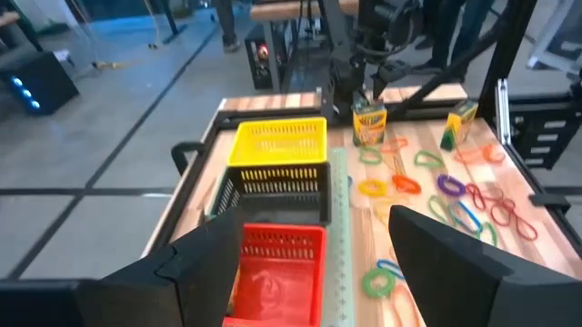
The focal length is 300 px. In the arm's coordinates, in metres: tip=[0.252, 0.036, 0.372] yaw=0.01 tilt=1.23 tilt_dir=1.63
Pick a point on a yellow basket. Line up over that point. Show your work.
Yellow basket: pixel (277, 142)
Where the gripper would land: below the picture
Gap right in the picture ≈ -0.069 m
Gap up in the picture ≈ 0.369 m
Picture right, in the arm's axes = (cos(yaw), sin(yaw)) = (cos(0.01), sin(0.01)) = (1.000, 0.010)
Picture up, in the arm's axes = (-sin(yaw), cos(yaw)) = (-0.010, 1.000)
Move = gap right · picture right + gap up · picture up = -0.069 · (1.000, 0.010) + 0.369 · (-0.010, 1.000) = (-0.073, 0.368) m
Goal = tip + move = (0.252, 0.036) + (-0.073, 0.368) = (0.179, 0.404) m
Distance to move = √((-0.073)² + 0.368²) = 0.375 m
Lined up before moving (within 0.02 m)? 0.375 ≥ 0.02, so no
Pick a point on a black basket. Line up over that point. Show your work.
Black basket: pixel (282, 195)
Where the gripper would land: below the picture
Gap right in the picture ≈ -0.062 m
Gap up in the picture ≈ 0.259 m
Picture right, in the arm's axes = (cos(yaw), sin(yaw)) = (cos(0.01), sin(0.01)) = (1.000, 0.010)
Picture up, in the arm's axes = (-sin(yaw), cos(yaw)) = (-0.010, 1.000)
Move = gap right · picture right + gap up · picture up = -0.062 · (1.000, 0.010) + 0.259 · (-0.010, 1.000) = (-0.065, 0.258) m
Goal = tip + move = (0.252, 0.036) + (-0.065, 0.258) = (0.187, 0.294) m
Distance to move = √((-0.065)² + 0.258²) = 0.266 m
Lined up before moving (within 0.02 m)? 0.266 ≥ 0.02, so no
